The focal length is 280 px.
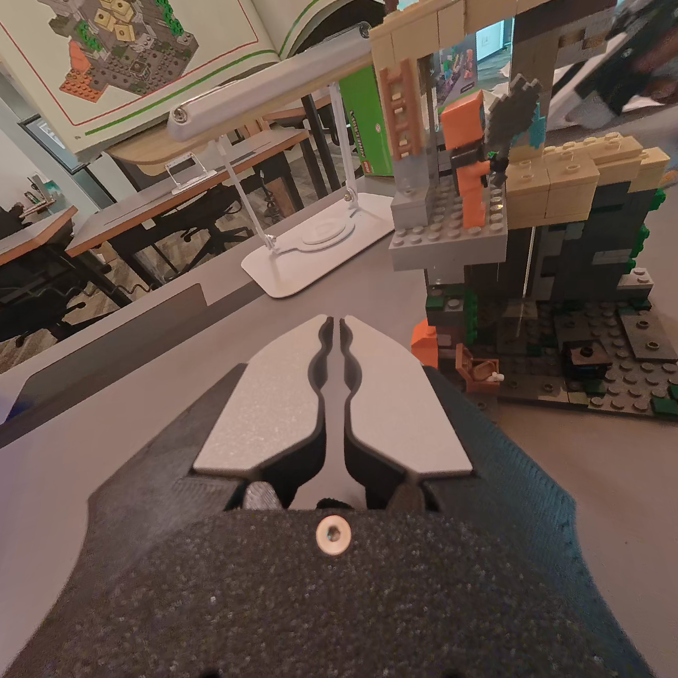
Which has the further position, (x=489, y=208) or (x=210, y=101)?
(x=210, y=101)

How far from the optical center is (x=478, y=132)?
100mm

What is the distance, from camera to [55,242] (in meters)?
1.30

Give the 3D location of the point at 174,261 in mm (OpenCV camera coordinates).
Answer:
(-1604, -751, 2770)

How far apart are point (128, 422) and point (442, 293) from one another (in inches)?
11.24

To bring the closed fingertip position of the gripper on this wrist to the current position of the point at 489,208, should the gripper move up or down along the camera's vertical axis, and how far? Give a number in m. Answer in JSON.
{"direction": "up", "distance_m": 0.050}

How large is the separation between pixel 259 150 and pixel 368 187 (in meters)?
1.25

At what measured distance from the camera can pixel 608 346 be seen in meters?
0.16

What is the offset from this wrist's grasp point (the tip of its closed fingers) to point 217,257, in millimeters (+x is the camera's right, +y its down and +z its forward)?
(-199, -125, 327)

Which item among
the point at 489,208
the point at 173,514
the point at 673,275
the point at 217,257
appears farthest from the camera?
the point at 217,257

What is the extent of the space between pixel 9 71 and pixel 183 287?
251 millimetres

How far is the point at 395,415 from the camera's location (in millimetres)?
77

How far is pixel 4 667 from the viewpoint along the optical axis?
0.15 meters

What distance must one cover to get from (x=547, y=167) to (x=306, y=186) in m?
3.21

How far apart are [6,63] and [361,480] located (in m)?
0.37

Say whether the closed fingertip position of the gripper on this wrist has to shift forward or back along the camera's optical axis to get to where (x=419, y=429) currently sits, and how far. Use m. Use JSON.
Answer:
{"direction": "back", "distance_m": 0.070}

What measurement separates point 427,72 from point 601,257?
0.456 ft

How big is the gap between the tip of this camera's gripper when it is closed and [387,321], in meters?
0.11

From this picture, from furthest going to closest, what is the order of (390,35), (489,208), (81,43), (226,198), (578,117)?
1. (226,198)
2. (578,117)
3. (81,43)
4. (489,208)
5. (390,35)

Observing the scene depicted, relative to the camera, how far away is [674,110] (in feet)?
1.07

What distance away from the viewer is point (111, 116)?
0.23 metres

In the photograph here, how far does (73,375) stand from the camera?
349 mm

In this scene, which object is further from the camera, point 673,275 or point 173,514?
point 673,275

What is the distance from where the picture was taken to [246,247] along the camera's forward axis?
463 mm

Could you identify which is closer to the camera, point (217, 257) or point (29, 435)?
point (29, 435)

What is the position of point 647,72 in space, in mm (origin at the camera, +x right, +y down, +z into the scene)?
(272, -235, 251)

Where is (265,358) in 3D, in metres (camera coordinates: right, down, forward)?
(-0.025, 0.007, 0.097)
